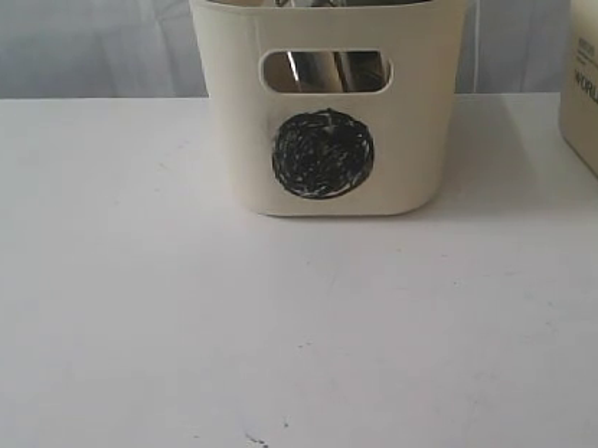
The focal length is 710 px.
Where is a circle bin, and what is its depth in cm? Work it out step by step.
Position in the image: (362, 151)
Opposite edges: (212, 108), (451, 108)
Apparent size = 451 - 212 = 239 px
Actual size ~ 15.5 cm
Distance from the camera = focal length * actual size / apparent size = 710 * 15.5 / 239 = 46.0 cm
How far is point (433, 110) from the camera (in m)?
0.451
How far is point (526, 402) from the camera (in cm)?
35.0
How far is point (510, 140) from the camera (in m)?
0.602
